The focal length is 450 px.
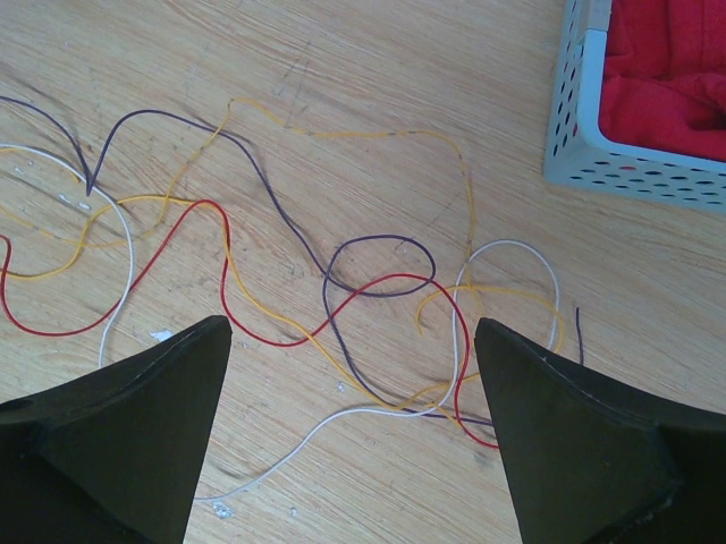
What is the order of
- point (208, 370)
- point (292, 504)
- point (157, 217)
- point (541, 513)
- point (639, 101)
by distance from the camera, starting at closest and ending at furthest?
point (541, 513) → point (208, 370) → point (639, 101) → point (292, 504) → point (157, 217)

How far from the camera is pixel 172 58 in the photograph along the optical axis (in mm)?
314

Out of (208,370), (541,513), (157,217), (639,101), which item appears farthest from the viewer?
(157,217)

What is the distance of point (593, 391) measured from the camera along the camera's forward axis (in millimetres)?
86

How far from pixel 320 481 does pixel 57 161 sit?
274mm

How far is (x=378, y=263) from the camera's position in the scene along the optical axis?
300mm

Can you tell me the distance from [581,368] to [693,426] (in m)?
0.038

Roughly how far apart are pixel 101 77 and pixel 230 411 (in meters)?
0.251

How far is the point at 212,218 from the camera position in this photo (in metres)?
0.302

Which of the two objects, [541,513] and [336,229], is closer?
[541,513]

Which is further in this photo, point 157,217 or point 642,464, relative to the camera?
point 157,217

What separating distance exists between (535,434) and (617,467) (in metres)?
0.032

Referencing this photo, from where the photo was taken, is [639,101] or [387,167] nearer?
[639,101]

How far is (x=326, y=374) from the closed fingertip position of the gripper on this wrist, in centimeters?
15.2

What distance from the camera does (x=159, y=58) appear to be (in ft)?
1.029

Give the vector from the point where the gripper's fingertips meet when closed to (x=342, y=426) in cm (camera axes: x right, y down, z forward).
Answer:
(-1.2, 8.1, 13.8)

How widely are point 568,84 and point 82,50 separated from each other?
33.6cm

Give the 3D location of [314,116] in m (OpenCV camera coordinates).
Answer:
(-0.038, -0.111, 0.311)

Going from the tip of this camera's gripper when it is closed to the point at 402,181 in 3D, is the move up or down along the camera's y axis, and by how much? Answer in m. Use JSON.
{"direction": "up", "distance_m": 0.081}

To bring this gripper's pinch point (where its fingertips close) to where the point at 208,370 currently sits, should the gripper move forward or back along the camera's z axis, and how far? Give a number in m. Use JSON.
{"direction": "back", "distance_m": 0.022}

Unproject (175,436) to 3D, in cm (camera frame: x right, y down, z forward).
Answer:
(-4.6, 3.9, 10.5)

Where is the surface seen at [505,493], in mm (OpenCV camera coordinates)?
(87, 141, 283)

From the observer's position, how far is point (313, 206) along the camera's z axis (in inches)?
11.95

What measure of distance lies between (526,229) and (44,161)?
0.337 m

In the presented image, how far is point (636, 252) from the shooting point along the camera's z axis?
30.3cm

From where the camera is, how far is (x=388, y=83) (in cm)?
31.5

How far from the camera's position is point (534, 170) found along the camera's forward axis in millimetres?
309
